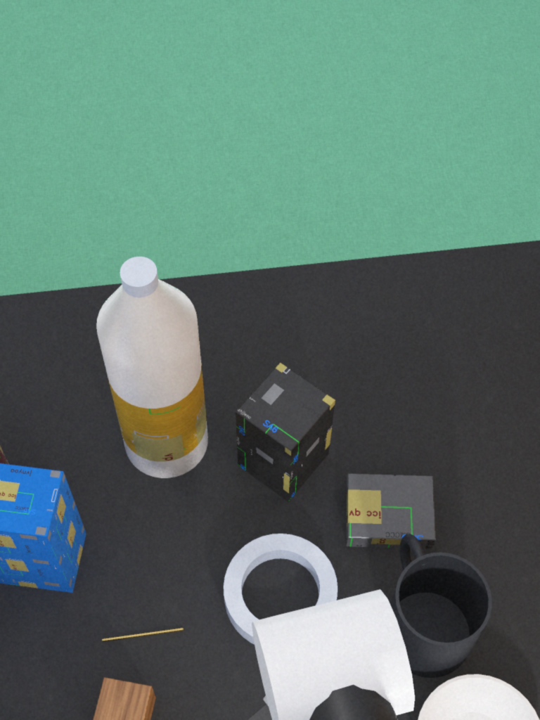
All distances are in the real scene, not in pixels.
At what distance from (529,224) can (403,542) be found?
4.107 feet

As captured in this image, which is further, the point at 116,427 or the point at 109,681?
the point at 116,427

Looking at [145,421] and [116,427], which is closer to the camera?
[145,421]

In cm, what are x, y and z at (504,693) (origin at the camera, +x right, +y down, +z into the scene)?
(21.5, 30.6, 101.7)

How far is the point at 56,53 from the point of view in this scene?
2.376 meters

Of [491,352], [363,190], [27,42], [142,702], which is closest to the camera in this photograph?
[142,702]

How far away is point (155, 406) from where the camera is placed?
101.3 centimetres

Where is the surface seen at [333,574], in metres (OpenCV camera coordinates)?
(0.062, 0.208, 1.074)

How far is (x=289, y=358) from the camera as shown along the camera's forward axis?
122.4 centimetres

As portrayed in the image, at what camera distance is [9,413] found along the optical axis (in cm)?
118.6

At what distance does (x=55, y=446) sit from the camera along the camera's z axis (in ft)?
3.830

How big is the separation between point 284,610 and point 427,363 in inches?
12.64

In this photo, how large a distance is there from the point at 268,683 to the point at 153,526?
0.432 m

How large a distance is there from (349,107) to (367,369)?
1.212 metres

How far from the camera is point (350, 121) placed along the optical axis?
2.285 m

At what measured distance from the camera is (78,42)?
239.3 centimetres

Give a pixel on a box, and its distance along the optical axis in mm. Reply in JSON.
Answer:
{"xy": [284, 431], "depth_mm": 1042}

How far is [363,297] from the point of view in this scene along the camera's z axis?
1265mm
